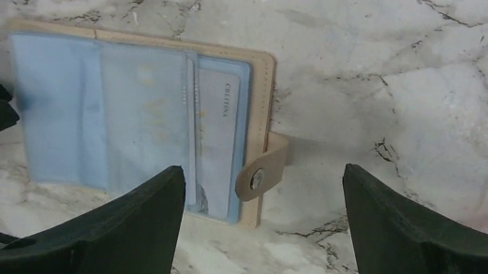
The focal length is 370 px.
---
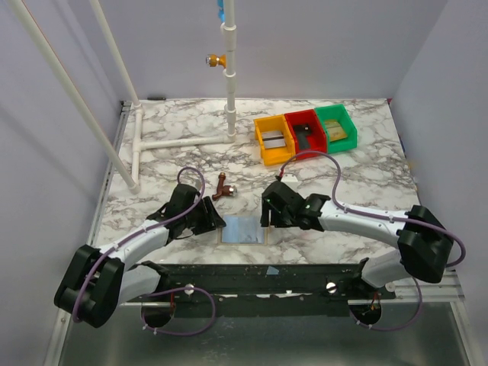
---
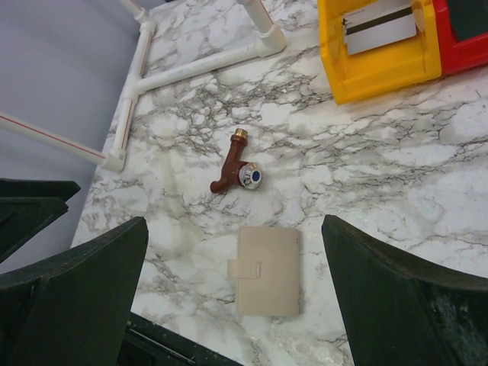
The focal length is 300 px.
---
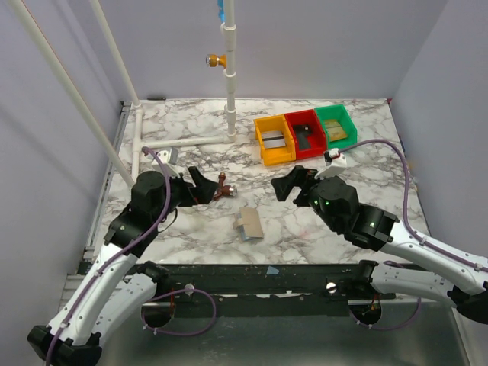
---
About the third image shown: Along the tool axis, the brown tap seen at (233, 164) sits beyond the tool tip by 22.9 centimetres.
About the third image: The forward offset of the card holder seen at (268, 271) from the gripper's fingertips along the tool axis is 7.2 centimetres.
